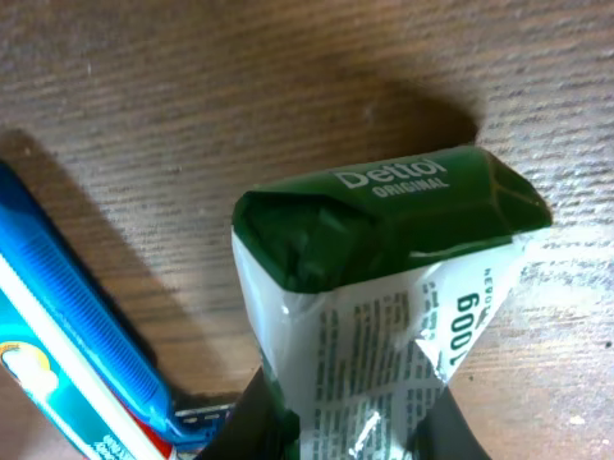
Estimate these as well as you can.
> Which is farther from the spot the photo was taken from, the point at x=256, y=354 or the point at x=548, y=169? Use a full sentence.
Seen from the camera, of the point at x=256, y=354 and the point at x=548, y=169 the further one is the point at x=256, y=354.
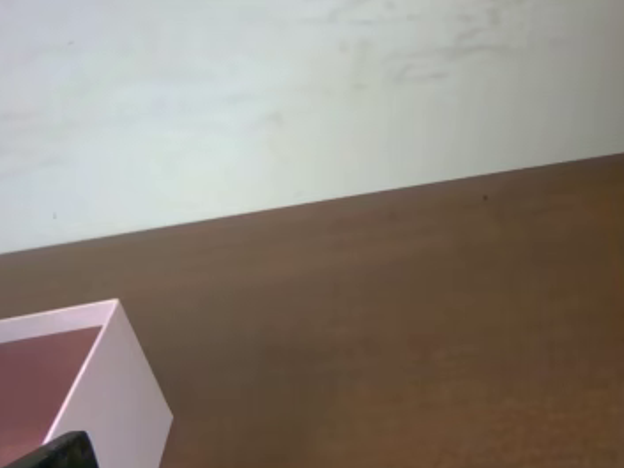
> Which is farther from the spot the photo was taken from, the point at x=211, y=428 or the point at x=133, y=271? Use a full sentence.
Seen from the camera, of the point at x=211, y=428 and the point at x=133, y=271 the further one is the point at x=133, y=271.
